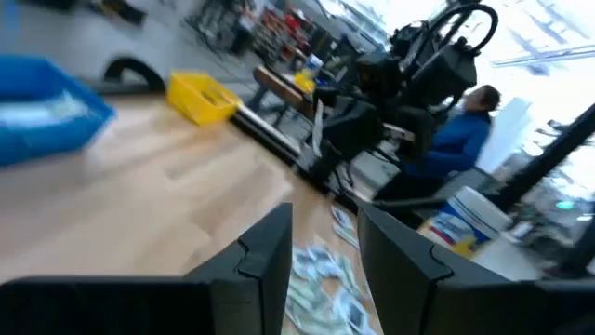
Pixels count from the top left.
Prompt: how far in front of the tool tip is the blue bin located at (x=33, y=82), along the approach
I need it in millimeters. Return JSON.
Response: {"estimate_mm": 270}

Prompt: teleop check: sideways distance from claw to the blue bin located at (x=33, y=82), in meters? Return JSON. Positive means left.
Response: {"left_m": 0.325}

